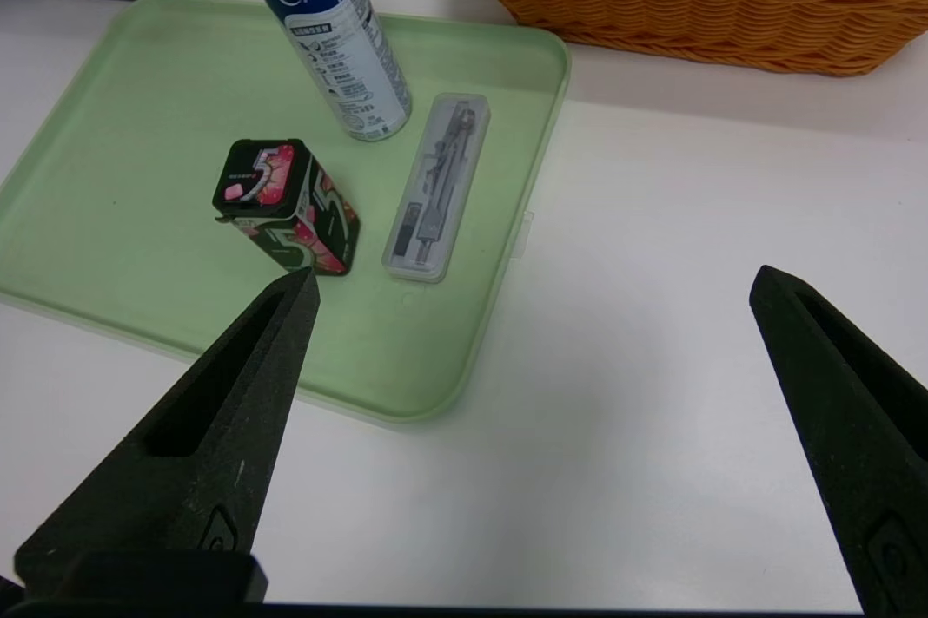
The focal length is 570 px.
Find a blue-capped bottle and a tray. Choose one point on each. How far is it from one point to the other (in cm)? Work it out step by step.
Blue-capped bottle: pixel (348, 62), depth ≈ 30.7 cm
Tray: pixel (97, 167), depth ≈ 41.0 cm
Difference across the image ≈ 21.2 cm
Depth difference = 41.0 - 30.7 = 10.3 cm
Total distance = √(difference across the image² + depth difference²) = √(21.2² + 10.3²) = 23.6 cm
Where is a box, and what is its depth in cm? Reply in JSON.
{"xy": [283, 206], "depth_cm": 26.5}
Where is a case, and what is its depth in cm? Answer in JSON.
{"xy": [436, 189], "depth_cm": 33.2}
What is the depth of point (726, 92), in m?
0.337
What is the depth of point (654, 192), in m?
0.321
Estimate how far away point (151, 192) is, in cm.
39.1
